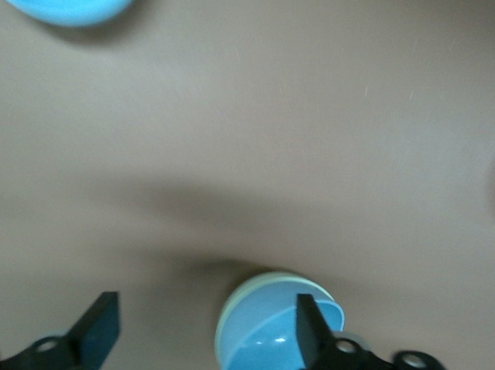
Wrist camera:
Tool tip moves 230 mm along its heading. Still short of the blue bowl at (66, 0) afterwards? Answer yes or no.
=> no
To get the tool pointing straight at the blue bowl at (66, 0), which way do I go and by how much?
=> Jog 136 mm left and 212 mm up.
